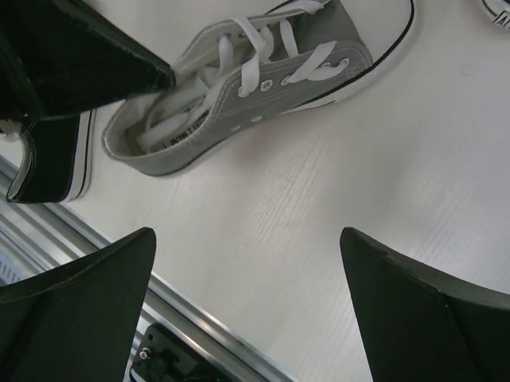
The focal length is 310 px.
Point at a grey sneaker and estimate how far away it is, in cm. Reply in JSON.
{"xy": [304, 56], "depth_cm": 20.3}
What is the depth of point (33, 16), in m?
0.154
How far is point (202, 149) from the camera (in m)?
0.212
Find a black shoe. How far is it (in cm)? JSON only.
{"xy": [56, 169], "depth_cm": 35.5}
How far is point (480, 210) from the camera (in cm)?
24.1
